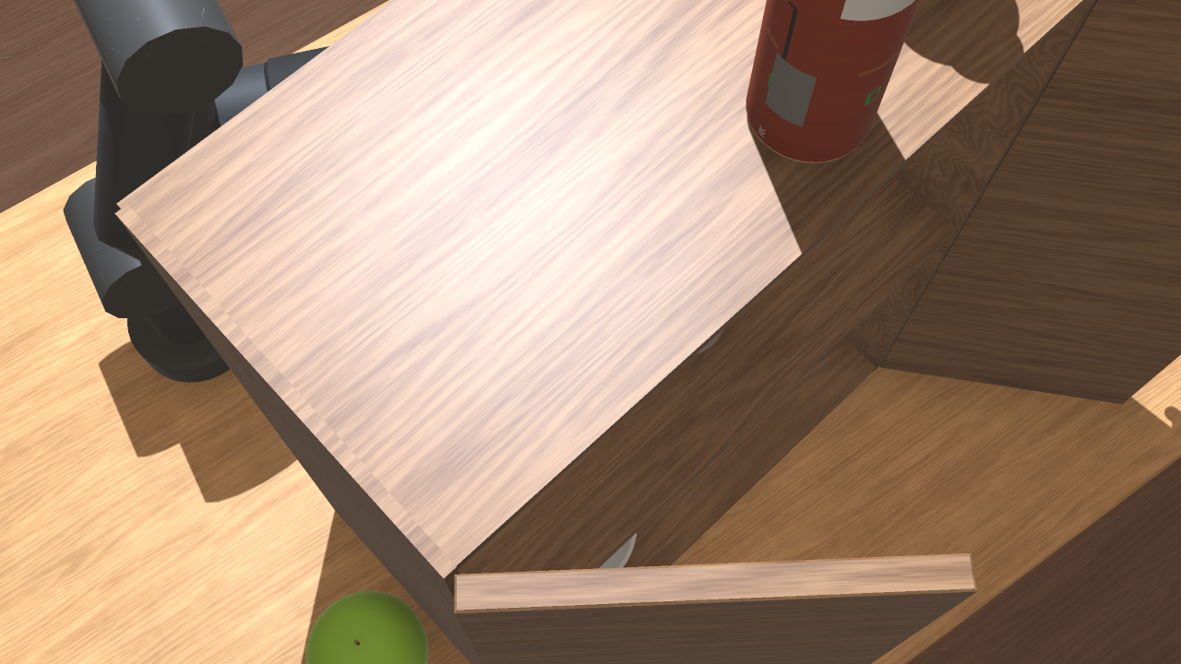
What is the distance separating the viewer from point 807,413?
3.241ft

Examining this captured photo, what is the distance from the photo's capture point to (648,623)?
496 millimetres

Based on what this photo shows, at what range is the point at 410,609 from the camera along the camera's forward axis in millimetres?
890

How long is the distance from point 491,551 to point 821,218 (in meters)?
0.293

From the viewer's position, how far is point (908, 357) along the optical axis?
0.978 metres

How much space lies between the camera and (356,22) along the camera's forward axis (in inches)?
44.55

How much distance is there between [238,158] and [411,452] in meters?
0.148

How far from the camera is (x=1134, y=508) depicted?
1639mm

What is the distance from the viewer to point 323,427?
0.483 metres

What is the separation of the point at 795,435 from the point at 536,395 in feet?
1.728

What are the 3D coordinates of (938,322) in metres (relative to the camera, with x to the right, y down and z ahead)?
(0.248, -0.007, 0.912)

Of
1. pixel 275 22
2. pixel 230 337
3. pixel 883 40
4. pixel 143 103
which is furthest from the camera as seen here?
pixel 275 22

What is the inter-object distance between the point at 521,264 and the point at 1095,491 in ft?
2.084

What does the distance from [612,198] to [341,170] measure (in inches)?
4.39

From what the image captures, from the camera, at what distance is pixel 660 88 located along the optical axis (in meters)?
0.540

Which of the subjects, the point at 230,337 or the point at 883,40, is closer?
the point at 883,40

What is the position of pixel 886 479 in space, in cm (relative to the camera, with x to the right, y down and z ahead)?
(22.5, 11.2, 97.5)

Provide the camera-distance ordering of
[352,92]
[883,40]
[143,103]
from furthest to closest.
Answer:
[143,103], [352,92], [883,40]

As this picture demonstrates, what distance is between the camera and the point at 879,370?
1.008 meters

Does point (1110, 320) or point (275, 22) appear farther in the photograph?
point (275, 22)

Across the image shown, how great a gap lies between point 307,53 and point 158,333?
246mm

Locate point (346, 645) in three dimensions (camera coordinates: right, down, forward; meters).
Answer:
(-0.162, 0.208, 0.852)
